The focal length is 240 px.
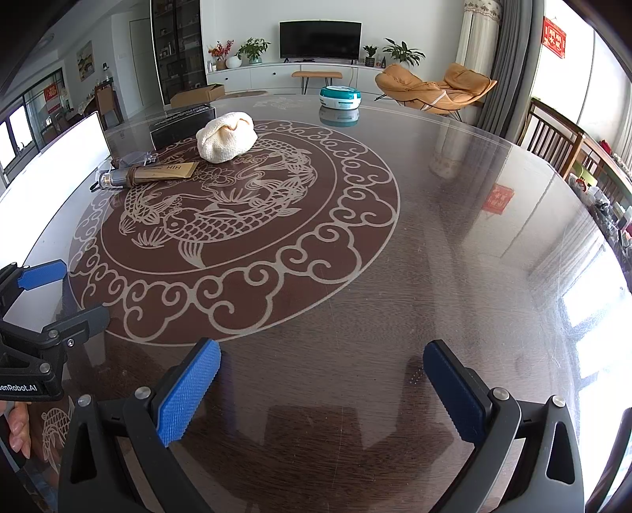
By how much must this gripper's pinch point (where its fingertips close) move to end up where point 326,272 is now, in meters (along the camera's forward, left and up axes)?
(0.018, -0.003, 0.036)

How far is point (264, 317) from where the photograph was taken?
0.13 metres

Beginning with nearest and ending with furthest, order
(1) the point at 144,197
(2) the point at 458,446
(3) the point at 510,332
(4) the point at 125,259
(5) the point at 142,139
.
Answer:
(2) the point at 458,446, (3) the point at 510,332, (4) the point at 125,259, (1) the point at 144,197, (5) the point at 142,139

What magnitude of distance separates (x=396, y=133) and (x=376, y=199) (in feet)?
0.60

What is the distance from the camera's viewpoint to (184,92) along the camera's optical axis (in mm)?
1936

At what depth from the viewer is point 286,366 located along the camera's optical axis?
0.371 ft

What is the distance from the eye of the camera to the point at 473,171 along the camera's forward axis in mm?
249

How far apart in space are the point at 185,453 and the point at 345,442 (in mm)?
79

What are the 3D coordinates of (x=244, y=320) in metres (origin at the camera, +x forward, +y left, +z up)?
(0.127, 0.041, -0.027)

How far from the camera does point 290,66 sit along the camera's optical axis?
193.5 cm

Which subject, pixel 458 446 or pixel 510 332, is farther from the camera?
pixel 510 332

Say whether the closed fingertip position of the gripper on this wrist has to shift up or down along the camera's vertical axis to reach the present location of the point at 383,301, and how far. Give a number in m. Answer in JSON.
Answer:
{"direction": "up", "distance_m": 0.019}

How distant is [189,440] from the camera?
0.280 ft

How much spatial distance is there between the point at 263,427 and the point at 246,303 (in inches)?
2.71

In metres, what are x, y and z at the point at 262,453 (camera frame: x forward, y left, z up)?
(0.087, 0.026, -0.084)

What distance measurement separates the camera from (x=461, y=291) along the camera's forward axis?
14.2 cm

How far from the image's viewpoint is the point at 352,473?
0.268 ft

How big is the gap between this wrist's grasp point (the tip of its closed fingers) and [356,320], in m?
0.02

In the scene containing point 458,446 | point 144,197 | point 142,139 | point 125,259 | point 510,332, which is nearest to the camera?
point 458,446

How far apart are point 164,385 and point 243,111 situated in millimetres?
440

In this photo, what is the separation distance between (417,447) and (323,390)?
0.06 meters

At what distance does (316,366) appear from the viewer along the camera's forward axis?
114mm

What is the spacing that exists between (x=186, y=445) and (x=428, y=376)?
0.413 feet

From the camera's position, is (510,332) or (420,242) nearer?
(510,332)

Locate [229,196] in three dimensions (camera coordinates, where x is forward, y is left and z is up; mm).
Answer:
(192, 78, 64)

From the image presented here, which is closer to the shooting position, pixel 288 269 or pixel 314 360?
pixel 314 360

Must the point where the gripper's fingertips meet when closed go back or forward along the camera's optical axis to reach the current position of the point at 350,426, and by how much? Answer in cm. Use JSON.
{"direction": "back", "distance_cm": 3.3}
